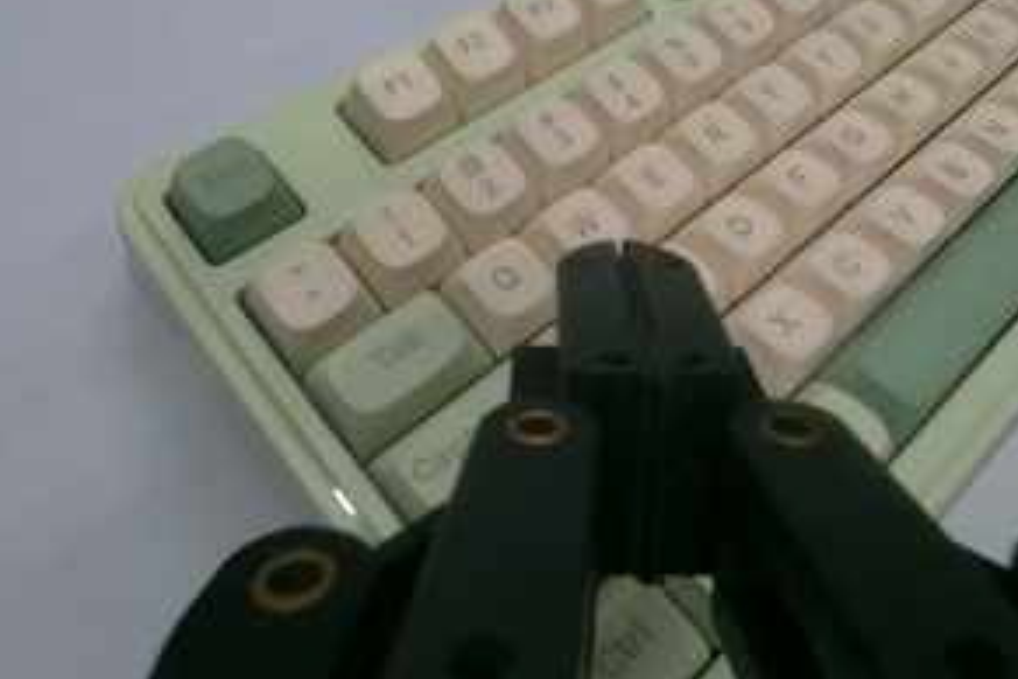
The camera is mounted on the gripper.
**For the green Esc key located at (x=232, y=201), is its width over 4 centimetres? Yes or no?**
no

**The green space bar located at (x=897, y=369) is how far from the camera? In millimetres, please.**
133 millimetres.

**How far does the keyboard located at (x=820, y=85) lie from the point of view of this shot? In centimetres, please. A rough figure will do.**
Somewhere near 17 centimetres.

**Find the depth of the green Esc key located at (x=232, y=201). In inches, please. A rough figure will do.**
Roughly 5 inches from the viewpoint.

